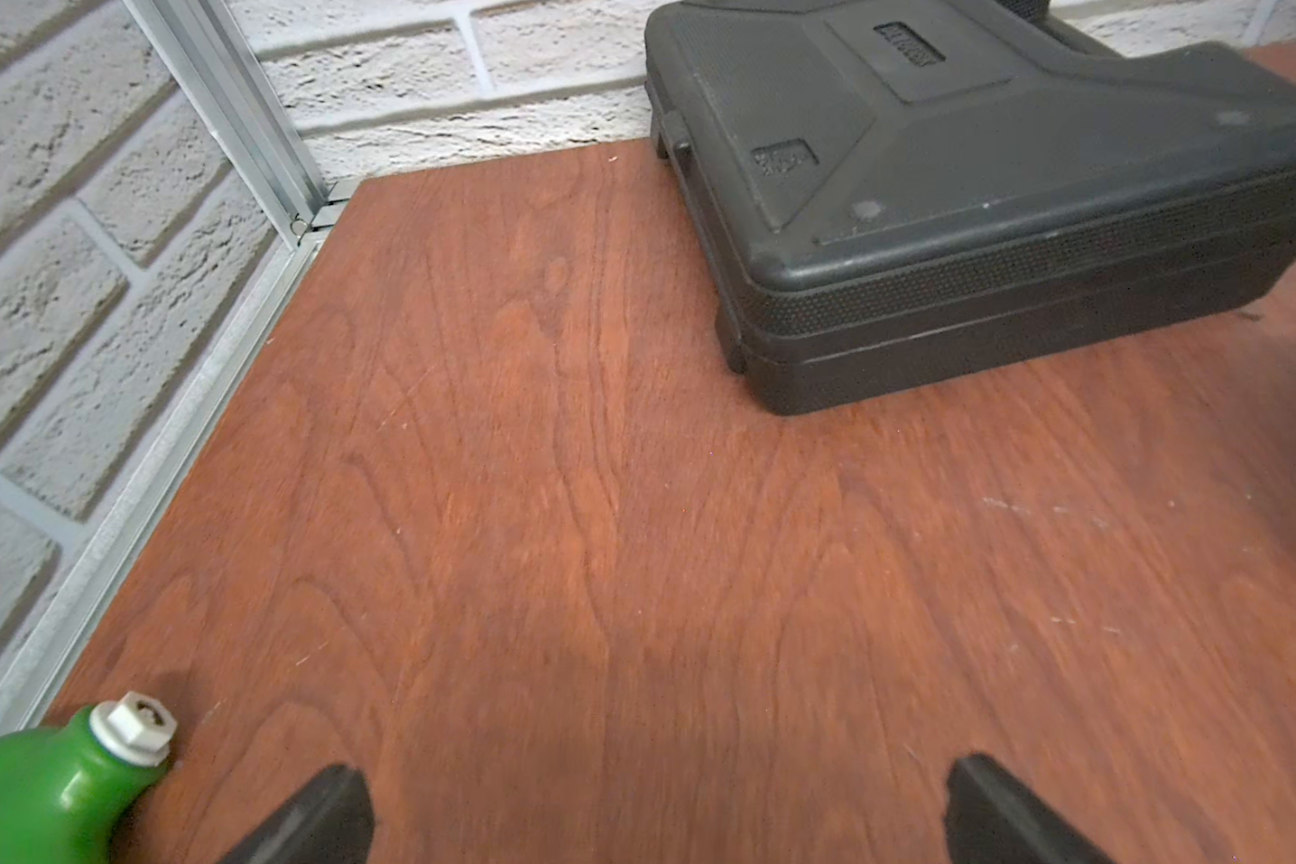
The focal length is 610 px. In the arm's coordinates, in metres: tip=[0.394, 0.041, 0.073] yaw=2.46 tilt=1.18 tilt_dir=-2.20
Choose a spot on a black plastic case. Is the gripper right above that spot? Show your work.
Black plastic case: pixel (979, 176)
Spot straight below the gripper: (701, 853)
Gap right in the image ≈ 0.098 m
Gap up in the image ≈ 0.153 m
Image right, in the arm's axes = (cos(yaw), sin(yaw)) = (cos(2.46), sin(2.46)) = (-0.777, 0.630)
Image up, in the arm's axes = (-sin(yaw), cos(yaw)) = (-0.630, -0.777)
Move = gap right · image right + gap up · image up = 0.098 · (-0.777, 0.630) + 0.153 · (-0.630, -0.777) = (-0.173, -0.057) m
Goal = tip + move = (0.394, 0.041) + (-0.173, -0.057) = (0.221, -0.016) m
Length of the move = √((-0.173)² + (-0.057)²) = 0.182 m
Lined up (within 0.02 m)? 0.182 ≥ 0.02, so no
